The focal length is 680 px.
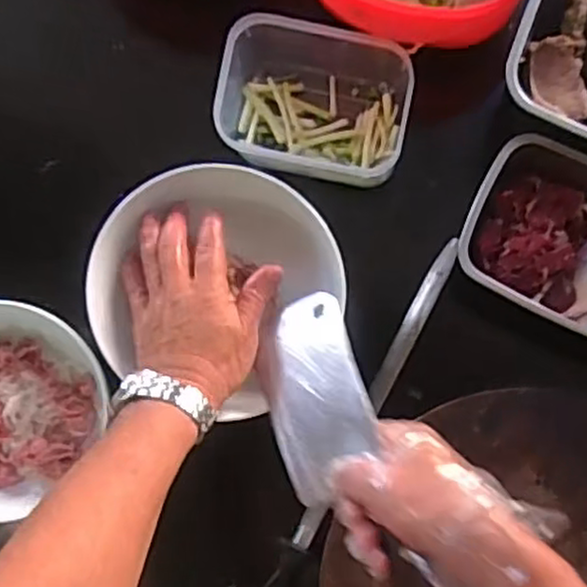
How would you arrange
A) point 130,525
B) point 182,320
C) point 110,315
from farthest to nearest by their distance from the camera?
1. point 110,315
2. point 182,320
3. point 130,525

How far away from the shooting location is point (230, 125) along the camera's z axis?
0.633 m

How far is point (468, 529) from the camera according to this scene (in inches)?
14.44

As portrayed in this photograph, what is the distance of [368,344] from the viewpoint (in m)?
0.645

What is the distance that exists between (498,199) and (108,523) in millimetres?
401

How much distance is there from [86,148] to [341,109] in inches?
8.81

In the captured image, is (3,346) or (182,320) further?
(3,346)

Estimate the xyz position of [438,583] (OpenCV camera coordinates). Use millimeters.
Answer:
(83, 170, 369)

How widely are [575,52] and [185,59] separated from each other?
0.344 meters

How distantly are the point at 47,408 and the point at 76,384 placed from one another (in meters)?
0.030

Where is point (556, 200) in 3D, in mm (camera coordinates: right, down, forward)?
(225, -78, 579)

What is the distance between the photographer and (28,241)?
67.0cm

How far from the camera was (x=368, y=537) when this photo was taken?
15.99 inches

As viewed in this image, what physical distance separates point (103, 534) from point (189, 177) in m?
0.305

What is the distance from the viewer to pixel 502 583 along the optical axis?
13.95 inches

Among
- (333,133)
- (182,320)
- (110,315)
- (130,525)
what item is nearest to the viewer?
(130,525)

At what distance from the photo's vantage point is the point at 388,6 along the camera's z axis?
1.897 ft

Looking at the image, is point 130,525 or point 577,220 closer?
point 130,525

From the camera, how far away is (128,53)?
69.5cm

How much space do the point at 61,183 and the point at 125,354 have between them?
0.183 meters

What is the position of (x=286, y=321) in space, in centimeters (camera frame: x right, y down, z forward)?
(-0.3, 2.5, 54.8)

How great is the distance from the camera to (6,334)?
614 mm

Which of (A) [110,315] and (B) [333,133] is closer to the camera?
(A) [110,315]
